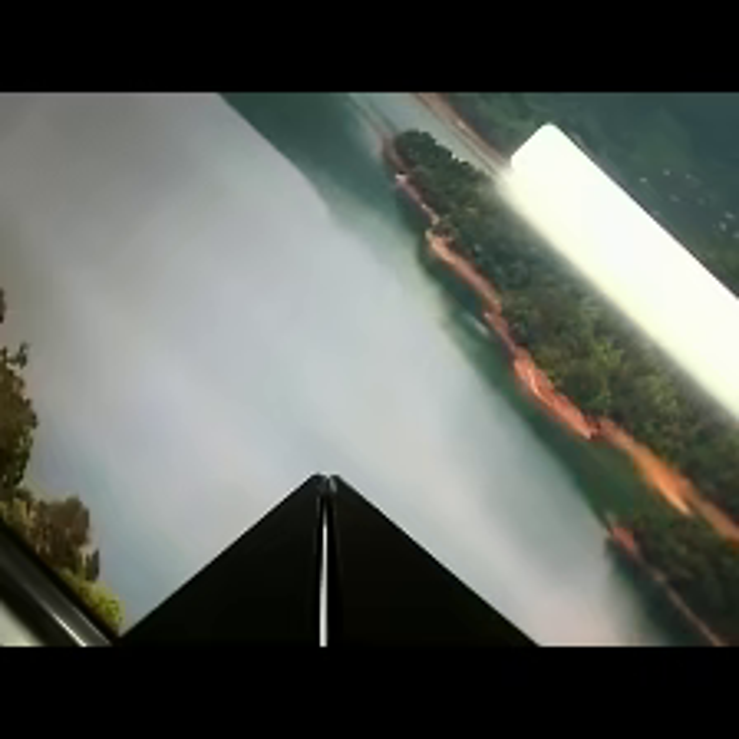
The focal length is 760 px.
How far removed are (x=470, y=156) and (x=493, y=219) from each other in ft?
0.11

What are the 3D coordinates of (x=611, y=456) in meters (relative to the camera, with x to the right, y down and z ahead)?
(0.140, 0.022, 0.365)

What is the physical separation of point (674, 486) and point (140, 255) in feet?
0.94

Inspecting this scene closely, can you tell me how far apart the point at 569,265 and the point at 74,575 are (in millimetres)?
288

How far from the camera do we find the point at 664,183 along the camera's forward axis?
0.36 meters

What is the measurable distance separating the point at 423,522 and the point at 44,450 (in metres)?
0.19

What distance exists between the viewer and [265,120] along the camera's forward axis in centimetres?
38.0

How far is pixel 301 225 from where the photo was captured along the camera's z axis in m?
0.38

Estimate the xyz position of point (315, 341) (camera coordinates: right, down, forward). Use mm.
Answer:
(-3, -34, 375)

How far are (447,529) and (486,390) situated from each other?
0.07 m

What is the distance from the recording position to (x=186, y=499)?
378 mm

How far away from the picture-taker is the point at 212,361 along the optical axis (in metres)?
0.38

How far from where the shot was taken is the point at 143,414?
38.0cm

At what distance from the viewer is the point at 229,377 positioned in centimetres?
37.8

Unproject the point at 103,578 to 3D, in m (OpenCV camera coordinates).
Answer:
(-0.109, 0.084, 0.379)

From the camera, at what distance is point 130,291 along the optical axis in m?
0.38

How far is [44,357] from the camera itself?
1.262ft

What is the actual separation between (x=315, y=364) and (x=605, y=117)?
18.3 centimetres
